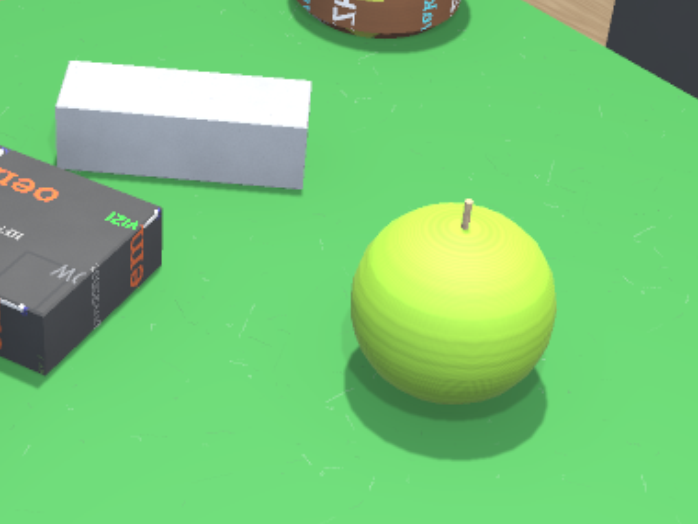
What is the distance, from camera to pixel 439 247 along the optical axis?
536mm

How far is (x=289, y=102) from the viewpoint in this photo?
0.66 meters

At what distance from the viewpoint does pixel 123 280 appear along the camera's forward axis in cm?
59.1

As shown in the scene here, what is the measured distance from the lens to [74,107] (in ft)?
2.10

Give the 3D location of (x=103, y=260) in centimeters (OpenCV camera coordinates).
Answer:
(-8.3, -0.1, 57.2)

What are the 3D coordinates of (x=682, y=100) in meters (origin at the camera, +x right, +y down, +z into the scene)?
(0.143, -0.069, 0.738)

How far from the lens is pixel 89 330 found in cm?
58.0

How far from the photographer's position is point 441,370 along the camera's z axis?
53.6 cm

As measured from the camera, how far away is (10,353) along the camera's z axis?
1.852 ft

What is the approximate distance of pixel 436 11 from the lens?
2.475 ft

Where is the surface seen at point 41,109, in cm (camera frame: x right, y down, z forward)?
(-12.5, -6.2, 69.1)

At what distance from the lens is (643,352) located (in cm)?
60.0
